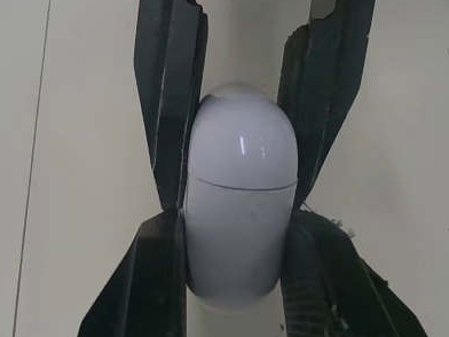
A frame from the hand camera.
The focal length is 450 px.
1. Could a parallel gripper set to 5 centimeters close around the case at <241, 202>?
Yes.
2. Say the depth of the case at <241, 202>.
The case at <241, 202> is at a depth of 79 millimeters.
